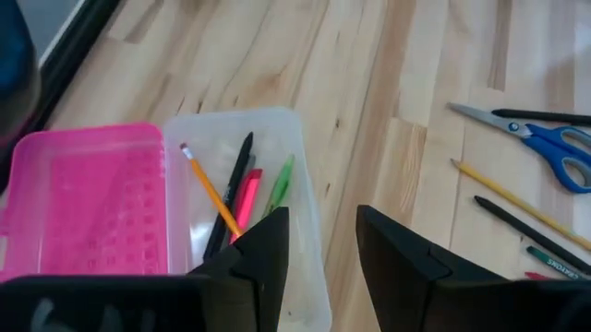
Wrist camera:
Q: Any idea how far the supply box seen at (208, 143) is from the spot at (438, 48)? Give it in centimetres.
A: 31.1 centimetres
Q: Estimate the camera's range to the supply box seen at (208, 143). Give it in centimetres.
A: 31.5 centimetres
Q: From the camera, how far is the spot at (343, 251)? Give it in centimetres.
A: 30.0 centimetres
